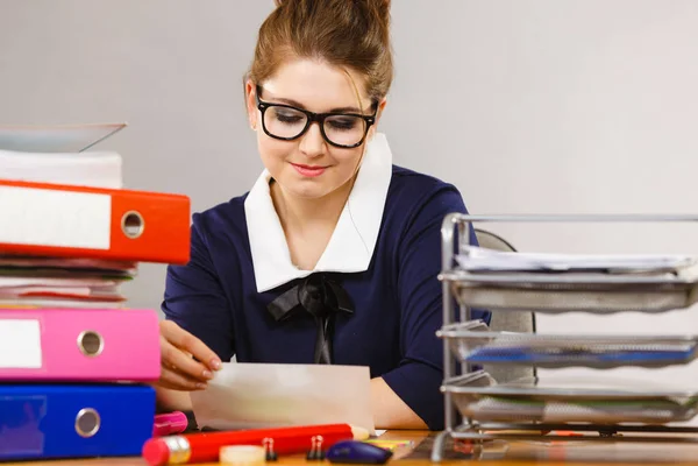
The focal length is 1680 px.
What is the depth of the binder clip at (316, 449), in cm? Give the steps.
Edges: (316, 435), (316, 460)
Physical size ≈ 2.4 cm
Apparent size = 460 - 435 = 25 px
Distance = focal length * physical size / apparent size = 1680 * 2.4 / 25 = 161.3 cm
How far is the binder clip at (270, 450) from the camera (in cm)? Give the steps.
Edges: (266, 437), (272, 461)
Physical size ≈ 2.4 cm
Apparent size = sqrt((272 - 266)^2 + (461 - 437)^2) = 25 px
Distance = focal length * physical size / apparent size = 1680 * 2.4 / 25 = 161.3 cm
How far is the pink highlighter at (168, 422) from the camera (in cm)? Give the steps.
Edges: (153, 426), (188, 420)
Physical size ≈ 4.0 cm
Apparent size = sqrt((188 - 153)^2 + (426 - 420)^2) = 36 px
Distance = focal length * physical size / apparent size = 1680 * 4.0 / 36 = 186.7 cm
